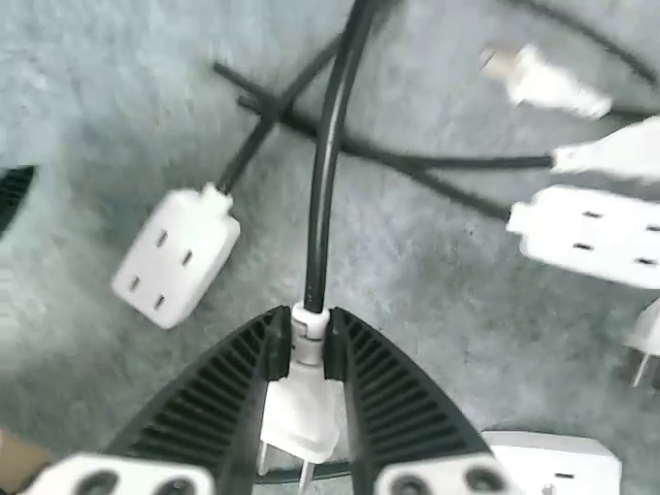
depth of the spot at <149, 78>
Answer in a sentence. In this image, the depth of the spot at <149, 78> is roughly 211 mm.
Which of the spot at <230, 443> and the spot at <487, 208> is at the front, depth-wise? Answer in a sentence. Depth-wise, of the spot at <230, 443> and the spot at <487, 208>, the nearer is the spot at <230, 443>.
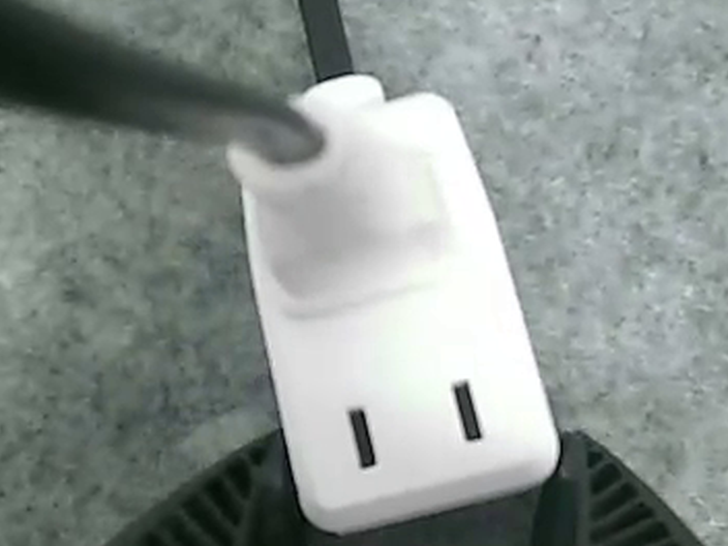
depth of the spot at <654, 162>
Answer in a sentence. In this image, the depth of the spot at <654, 162> is roughly 143 mm.
